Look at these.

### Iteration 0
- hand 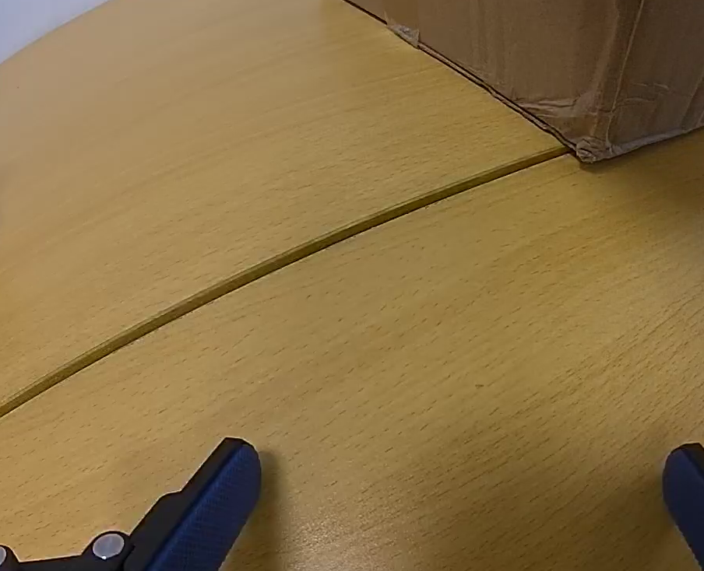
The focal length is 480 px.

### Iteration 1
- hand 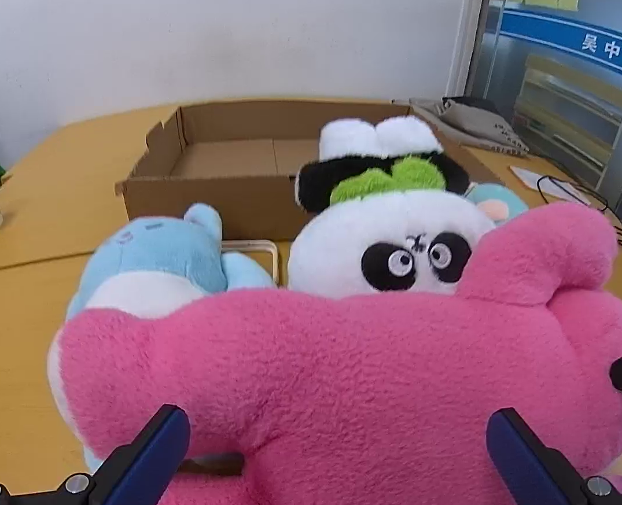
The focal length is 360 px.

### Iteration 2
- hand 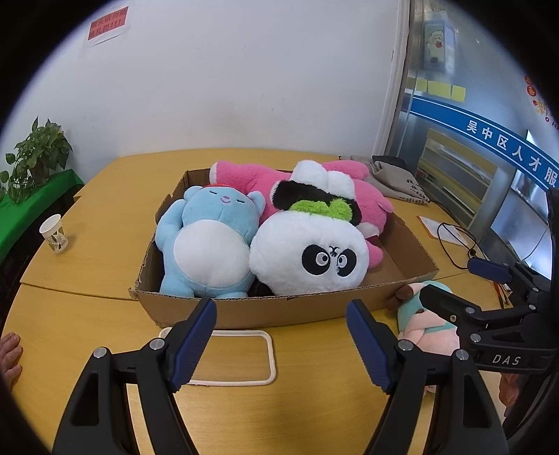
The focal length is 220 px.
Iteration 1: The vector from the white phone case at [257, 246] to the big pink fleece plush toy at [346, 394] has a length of 0.24 meters.
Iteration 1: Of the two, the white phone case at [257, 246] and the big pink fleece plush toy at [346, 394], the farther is the white phone case.
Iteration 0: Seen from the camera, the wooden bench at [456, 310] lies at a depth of 0.13 meters.
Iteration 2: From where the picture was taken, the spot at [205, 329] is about 0.10 meters away.
